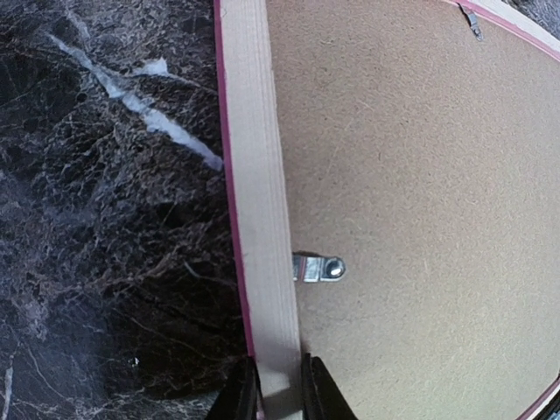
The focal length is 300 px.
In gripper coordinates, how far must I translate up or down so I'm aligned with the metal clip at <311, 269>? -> 26 millimetres up
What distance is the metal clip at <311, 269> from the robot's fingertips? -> Roughly 37 millimetres
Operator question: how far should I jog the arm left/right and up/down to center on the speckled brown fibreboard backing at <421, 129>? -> 60 millimetres to the right; 73 millimetres up
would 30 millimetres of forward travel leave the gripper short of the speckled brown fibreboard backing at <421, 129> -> Yep
